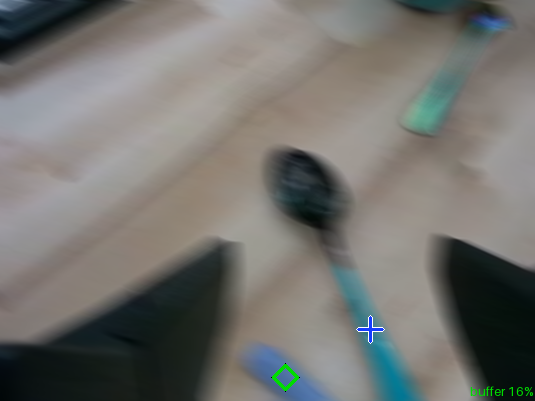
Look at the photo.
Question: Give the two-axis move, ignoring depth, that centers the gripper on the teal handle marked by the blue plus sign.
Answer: 1.4 inches to the right, then 4.8 inches down

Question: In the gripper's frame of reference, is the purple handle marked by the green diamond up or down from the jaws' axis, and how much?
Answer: 5.3 inches down

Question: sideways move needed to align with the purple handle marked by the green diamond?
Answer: 0.7 inches to the left

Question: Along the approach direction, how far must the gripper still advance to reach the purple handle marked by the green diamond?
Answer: 3.6 inches

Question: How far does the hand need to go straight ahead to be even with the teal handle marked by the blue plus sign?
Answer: 4.6 inches

